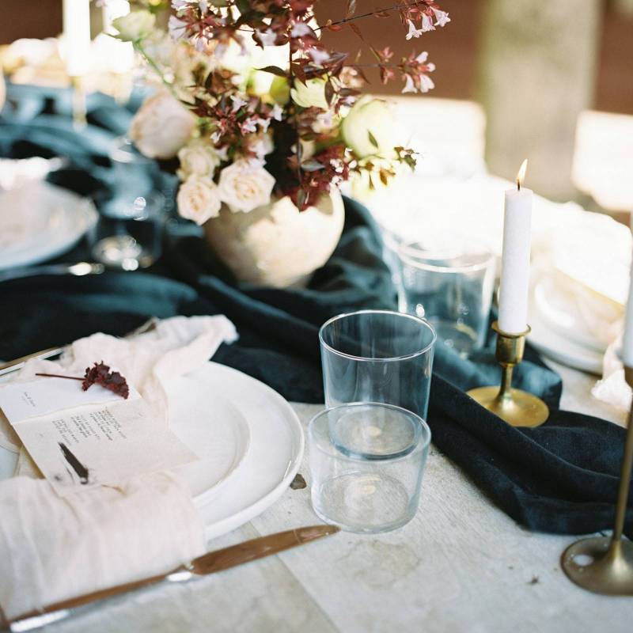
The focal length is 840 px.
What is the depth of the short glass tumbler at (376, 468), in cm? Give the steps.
Edge pixels: (369, 403), (369, 533)
Physical size: about 13.3 cm
Size in the image = 533 - 403 = 130 px
Distance = focal length * physical size / size in the image = 840 * 13.3 / 130 = 85.9 cm
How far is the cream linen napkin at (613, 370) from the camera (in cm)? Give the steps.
Edge pixels: (621, 336), (597, 401)
Physical size: about 8.7 cm
Size in the image = sqrt((621 - 597)^2 + (401 - 336)^2) = 69 px
Distance = focal length * physical size / size in the image = 840 * 8.7 / 69 = 105.9 cm
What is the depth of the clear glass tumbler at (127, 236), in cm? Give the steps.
Edge pixels: (127, 196), (127, 271)
Physical size: about 13.9 cm
Size in the image = 271 - 196 = 75 px
Distance = focal length * physical size / size in the image = 840 * 13.9 / 75 = 155.7 cm
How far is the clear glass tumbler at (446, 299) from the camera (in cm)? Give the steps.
Edge pixels: (466, 247), (466, 358)
Physical size: about 15.9 cm
Size in the image = 358 - 247 = 111 px
Distance = focal length * physical size / size in the image = 840 * 15.9 / 111 = 120.3 cm
